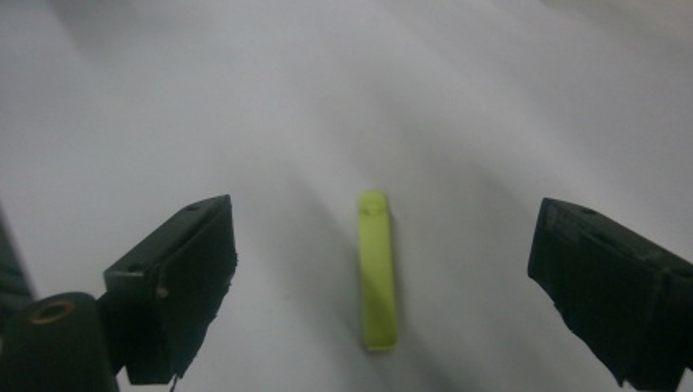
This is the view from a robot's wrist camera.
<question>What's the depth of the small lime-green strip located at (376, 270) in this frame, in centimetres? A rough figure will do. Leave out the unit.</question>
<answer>15</answer>
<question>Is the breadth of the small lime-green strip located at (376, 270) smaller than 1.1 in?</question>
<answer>yes</answer>
